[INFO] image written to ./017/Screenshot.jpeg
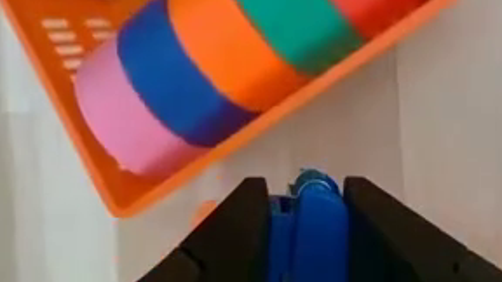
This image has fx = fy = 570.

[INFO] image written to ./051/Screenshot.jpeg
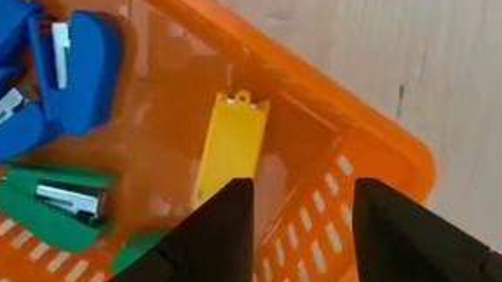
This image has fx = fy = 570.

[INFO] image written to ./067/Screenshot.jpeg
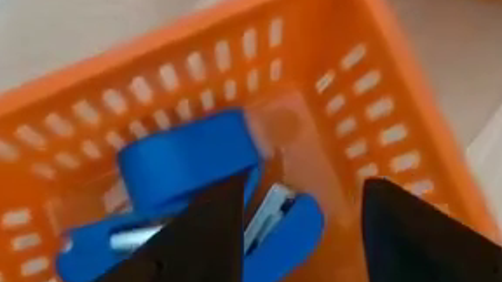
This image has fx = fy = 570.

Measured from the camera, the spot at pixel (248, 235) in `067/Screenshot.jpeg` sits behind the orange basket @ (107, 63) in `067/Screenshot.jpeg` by 3.8 centimetres.
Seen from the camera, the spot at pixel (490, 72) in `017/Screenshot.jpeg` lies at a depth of 21.8 centimetres.
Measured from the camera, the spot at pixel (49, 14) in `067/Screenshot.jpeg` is 17.7 centimetres away.
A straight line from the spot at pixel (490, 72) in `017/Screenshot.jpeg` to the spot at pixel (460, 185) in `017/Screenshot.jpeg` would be 4.6 centimetres long.
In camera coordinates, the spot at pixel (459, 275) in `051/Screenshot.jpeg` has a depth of 6.8 centimetres.
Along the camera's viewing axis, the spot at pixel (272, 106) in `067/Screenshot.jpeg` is 17.5 centimetres out.
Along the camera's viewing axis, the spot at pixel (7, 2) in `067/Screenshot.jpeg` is 17.7 centimetres out.
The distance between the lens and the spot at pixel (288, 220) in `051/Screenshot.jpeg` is 19.4 centimetres.
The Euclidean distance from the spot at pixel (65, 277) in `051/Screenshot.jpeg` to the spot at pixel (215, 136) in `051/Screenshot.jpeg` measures 7.1 centimetres.
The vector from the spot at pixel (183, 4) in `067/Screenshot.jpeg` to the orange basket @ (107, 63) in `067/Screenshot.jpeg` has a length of 6.8 centimetres.
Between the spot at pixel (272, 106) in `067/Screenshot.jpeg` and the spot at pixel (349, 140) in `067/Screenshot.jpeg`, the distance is 2.7 centimetres.
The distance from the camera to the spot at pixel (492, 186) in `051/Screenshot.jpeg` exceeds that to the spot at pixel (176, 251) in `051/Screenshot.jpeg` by 11.7 centimetres.
